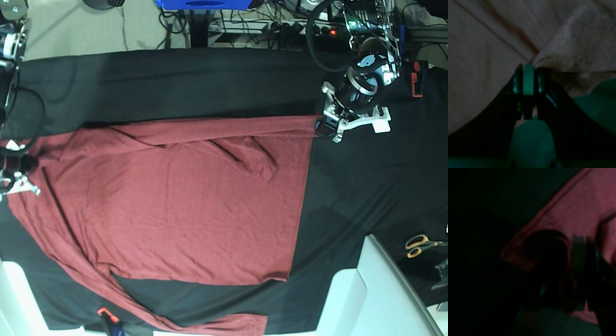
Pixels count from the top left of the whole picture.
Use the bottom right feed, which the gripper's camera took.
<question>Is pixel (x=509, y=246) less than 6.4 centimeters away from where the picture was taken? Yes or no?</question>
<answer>No</answer>
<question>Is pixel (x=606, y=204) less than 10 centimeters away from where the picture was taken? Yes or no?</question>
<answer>No</answer>
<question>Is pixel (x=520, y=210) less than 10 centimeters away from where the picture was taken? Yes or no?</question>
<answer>No</answer>
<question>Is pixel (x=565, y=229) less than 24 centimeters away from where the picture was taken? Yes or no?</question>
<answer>Yes</answer>
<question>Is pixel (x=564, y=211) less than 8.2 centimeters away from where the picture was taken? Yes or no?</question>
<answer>No</answer>
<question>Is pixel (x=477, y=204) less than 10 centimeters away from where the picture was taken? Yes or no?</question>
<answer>No</answer>
